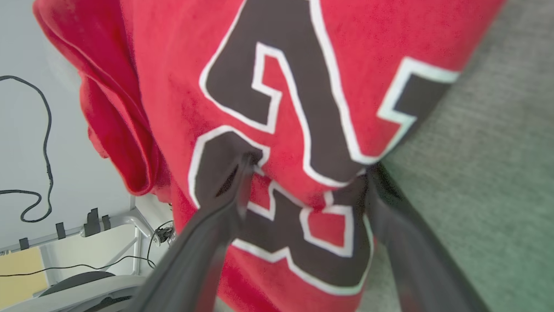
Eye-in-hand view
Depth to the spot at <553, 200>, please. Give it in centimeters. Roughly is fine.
From where the picture was taken, the spot at <553, 200> is about 6 cm away.
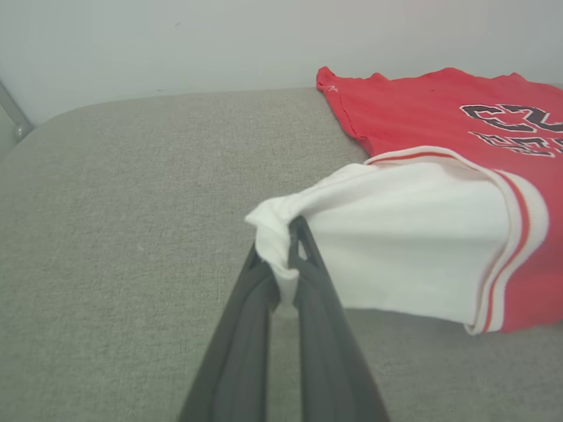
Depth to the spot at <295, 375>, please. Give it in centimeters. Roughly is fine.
From where the picture was taken, the spot at <295, 375> is about 16 cm away.
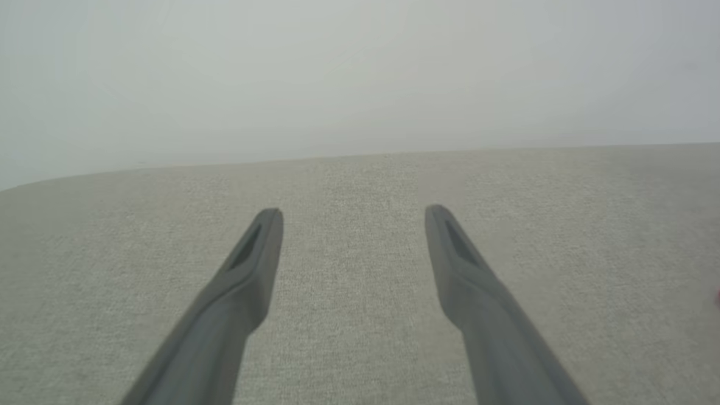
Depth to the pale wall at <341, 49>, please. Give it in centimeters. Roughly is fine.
From where the picture was taken, the pale wall at <341, 49> is about 51 cm away.
